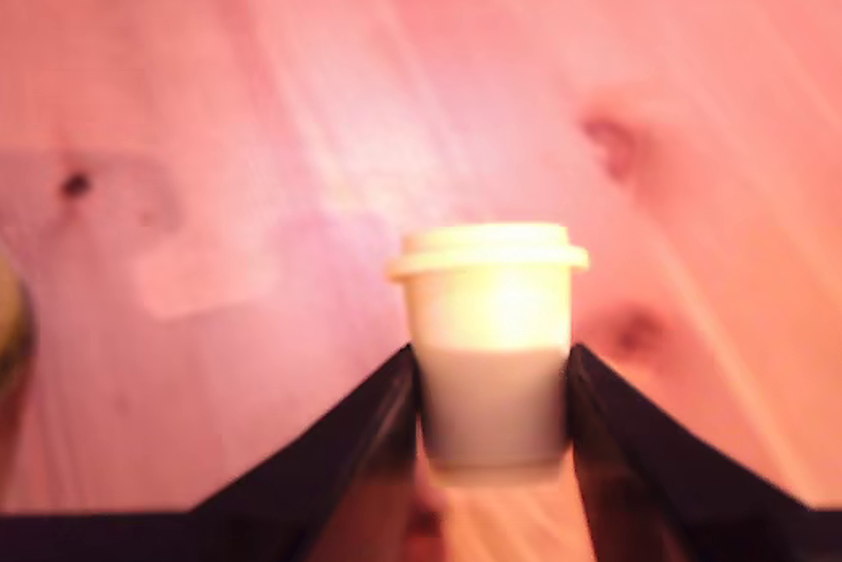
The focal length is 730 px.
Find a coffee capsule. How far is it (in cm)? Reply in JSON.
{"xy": [493, 349], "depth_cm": 11.3}
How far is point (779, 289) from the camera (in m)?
0.236
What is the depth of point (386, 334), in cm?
21.6
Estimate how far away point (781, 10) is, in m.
0.297
